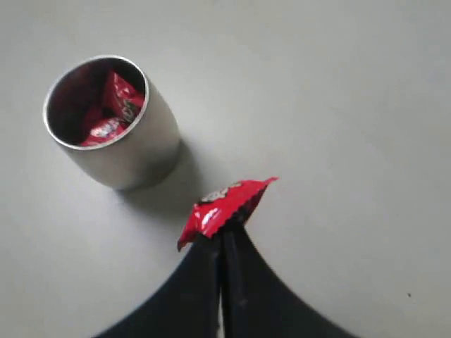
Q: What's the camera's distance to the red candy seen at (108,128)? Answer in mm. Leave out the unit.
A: 223
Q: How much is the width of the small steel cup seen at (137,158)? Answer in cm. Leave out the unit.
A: 6.6
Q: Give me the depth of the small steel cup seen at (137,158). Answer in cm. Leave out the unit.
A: 22.0
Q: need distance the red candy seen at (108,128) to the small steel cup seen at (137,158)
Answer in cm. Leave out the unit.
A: 2.7
